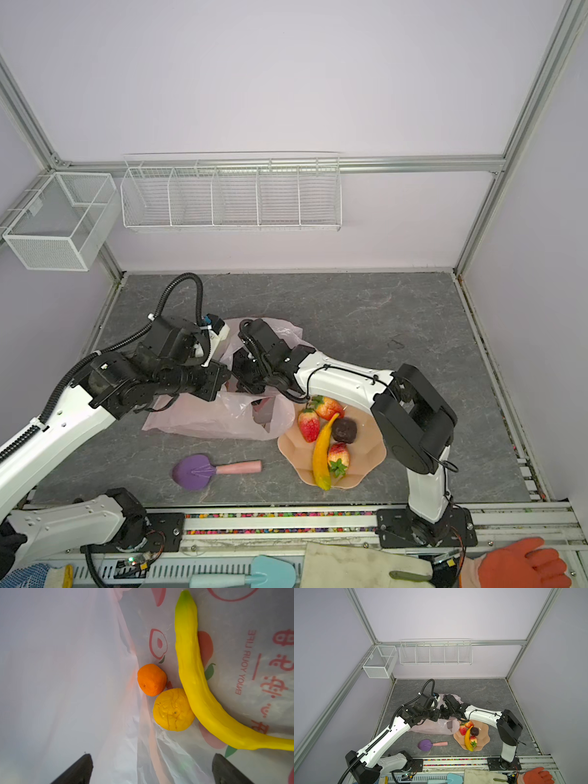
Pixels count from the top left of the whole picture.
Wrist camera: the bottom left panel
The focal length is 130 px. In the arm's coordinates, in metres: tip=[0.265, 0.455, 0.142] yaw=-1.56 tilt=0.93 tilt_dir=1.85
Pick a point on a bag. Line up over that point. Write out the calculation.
Bag: pixel (263, 637)
Spot straight below the gripper: (232, 688)
Offset right in the picture ≈ 0.005 m
Offset up in the picture ≈ 0.060 m
Picture right, in the arm's axes = (cos(yaw), sin(yaw)) = (cos(-1.56), sin(-1.56)) = (0.011, -1.000)
Picture up, in the arm's axes = (-sin(yaw), cos(yaw)) = (1.000, 0.011)
Move = offset right * picture right + offset up * picture up = 0.005 * (0.011, -1.000) + 0.060 * (1.000, 0.011) = (0.060, -0.004) m
Target = tip + move = (0.265, 0.455) + (0.060, -0.004) = (0.325, 0.451) m
Length of the move = sqrt(0.060^2 + (-0.004)^2) = 0.060 m
Lined up already (within 0.02 m)? 0.060 >= 0.02, so no
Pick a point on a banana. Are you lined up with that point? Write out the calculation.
Banana: pixel (190, 672)
Spot straight below the gripper: (232, 688)
Offset right in the picture ≈ -0.041 m
Offset up in the picture ≈ 0.013 m
Picture right, in the arm's axes = (cos(yaw), sin(yaw)) = (cos(-1.56), sin(-1.56)) = (0.011, -1.000)
Picture up, in the arm's axes = (-sin(yaw), cos(yaw)) = (1.000, 0.011)
Move = offset right * picture right + offset up * picture up = -0.041 * (0.011, -1.000) + 0.013 * (1.000, 0.011) = (0.013, 0.041) m
Target = tip + move = (0.265, 0.455) + (0.013, 0.041) = (0.278, 0.496) m
Length of the move = sqrt(0.013^2 + 0.041^2) = 0.043 m
Lined up (within 0.02 m)? 0.043 >= 0.02, so no
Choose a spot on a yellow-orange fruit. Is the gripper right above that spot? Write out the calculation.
Yellow-orange fruit: pixel (173, 709)
Spot straight below the gripper: (232, 688)
Offset right in the picture ≈ -0.046 m
Offset up in the picture ≈ -0.044 m
Picture right, in the arm's axes = (cos(yaw), sin(yaw)) = (cos(-1.56), sin(-1.56)) = (0.011, -1.000)
Picture up, in the arm's axes = (-sin(yaw), cos(yaw)) = (1.000, 0.011)
Move = offset right * picture right + offset up * picture up = -0.046 * (0.011, -1.000) + (-0.044) * (1.000, 0.011) = (-0.045, 0.046) m
Target = tip + move = (0.265, 0.455) + (-0.045, 0.046) = (0.220, 0.501) m
Length of the move = sqrt((-0.045)^2 + 0.046^2) = 0.064 m
Lined up (within 0.02 m)? 0.064 >= 0.02, so no
